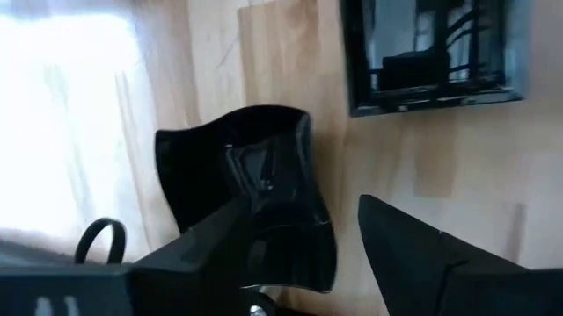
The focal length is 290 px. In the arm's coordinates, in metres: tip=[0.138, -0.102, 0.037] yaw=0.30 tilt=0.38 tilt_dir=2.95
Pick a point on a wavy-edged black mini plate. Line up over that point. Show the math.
Wavy-edged black mini plate: at (263, 150)
Spot straight below the gripper: (331, 182)
Error right in the image ≈ -0.028 m
Error up in the image ≈ 0.019 m
Image right, in the arm's axes = (cos(yaw), sin(yaw)) = (cos(0.30), sin(0.30)) = (0.955, 0.296)
Image up, in the arm's axes = (-sin(yaw), cos(yaw)) = (-0.296, 0.955)
Move = error right * image right + error up * image up = -0.028 * (0.955, 0.296) + 0.019 * (-0.296, 0.955) = (-0.032, 0.010) m
Target = tip + move = (0.138, -0.102) + (-0.032, 0.010) = (0.106, -0.092) m
Distance to move = sqrt((-0.032)^2 + 0.010^2) = 0.034 m
Lined up before the move (within 0.02 m)? 0.034 >= 0.02, so no
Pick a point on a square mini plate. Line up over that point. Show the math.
Square mini plate: at (432, 53)
Spot straight below the gripper: (331, 182)
Error right in the image ≈ 0.042 m
Error up in the image ≈ 0.060 m
Image right, in the arm's axes = (cos(yaw), sin(yaw)) = (cos(0.30), sin(0.30)) = (0.955, 0.296)
Image up, in the arm's axes = (-sin(yaw), cos(yaw)) = (-0.296, 0.955)
Move = error right * image right + error up * image up = 0.042 * (0.955, 0.296) + 0.060 * (-0.296, 0.955) = (0.022, 0.070) m
Target = tip + move = (0.138, -0.102) + (0.022, 0.070) = (0.160, -0.032) m
Distance to move = sqrt(0.022^2 + 0.070^2) = 0.073 m
Lined up before the move (within 0.02 m)? 0.073 >= 0.02, so no
